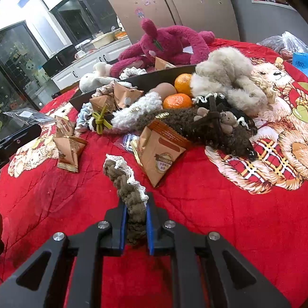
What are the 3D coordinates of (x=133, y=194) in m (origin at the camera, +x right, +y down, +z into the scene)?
(-0.014, 0.030, 0.102)

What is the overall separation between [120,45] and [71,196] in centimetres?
166.9

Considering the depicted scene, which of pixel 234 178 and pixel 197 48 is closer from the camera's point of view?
pixel 234 178

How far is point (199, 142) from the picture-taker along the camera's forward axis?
14.9 cm

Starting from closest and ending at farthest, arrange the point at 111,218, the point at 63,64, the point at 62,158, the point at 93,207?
the point at 111,218
the point at 93,207
the point at 62,158
the point at 63,64

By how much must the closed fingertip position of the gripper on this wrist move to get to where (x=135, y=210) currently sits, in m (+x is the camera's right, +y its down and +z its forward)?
(0.002, 0.000, -0.030)

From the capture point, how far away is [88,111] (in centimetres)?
22.2

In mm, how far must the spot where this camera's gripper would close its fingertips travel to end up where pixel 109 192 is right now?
40

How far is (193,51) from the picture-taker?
0.219m

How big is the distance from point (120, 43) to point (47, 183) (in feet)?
5.369

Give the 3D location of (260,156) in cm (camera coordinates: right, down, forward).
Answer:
(11.0, 0.1, 11.9)

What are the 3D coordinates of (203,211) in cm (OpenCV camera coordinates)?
(4.3, 4.7, 11.0)

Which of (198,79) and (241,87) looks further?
(198,79)

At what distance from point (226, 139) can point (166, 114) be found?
65 mm

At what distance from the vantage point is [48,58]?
1464 millimetres

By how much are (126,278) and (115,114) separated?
18.9cm

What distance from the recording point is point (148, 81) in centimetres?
22.4

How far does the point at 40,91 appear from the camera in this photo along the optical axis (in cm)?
154.5

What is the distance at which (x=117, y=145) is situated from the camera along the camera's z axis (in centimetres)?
19.0

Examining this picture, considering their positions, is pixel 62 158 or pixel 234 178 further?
pixel 62 158

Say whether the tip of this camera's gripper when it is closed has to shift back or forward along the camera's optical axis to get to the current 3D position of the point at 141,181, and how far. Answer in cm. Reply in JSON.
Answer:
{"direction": "forward", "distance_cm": 1.9}

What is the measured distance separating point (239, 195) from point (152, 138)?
9.0 cm

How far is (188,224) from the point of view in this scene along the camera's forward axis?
0.107m

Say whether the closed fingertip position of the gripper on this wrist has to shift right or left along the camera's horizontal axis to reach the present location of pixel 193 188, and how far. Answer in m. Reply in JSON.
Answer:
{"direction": "right", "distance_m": 0.050}

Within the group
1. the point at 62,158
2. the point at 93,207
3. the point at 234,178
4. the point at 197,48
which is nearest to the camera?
the point at 234,178

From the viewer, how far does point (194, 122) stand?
130 millimetres

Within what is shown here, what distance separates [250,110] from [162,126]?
3.69 inches
